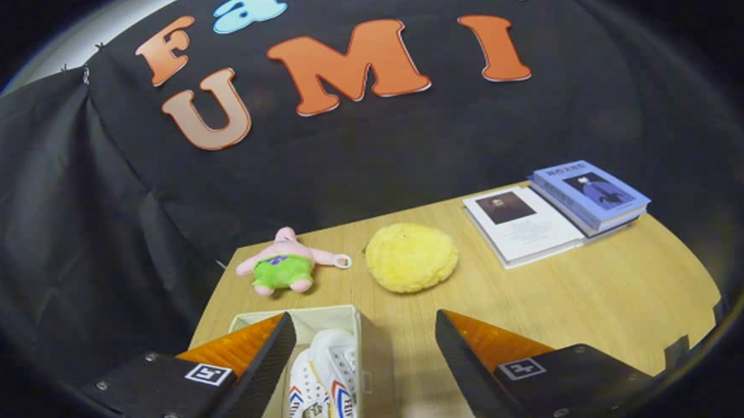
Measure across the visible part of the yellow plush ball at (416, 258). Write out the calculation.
Real span ≈ 16.5 cm
Edges: (366, 258), (458, 258)
Apparent span = 458 - 366 = 92 px
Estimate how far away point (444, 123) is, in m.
0.692
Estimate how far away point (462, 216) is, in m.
0.648
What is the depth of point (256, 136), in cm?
70.8
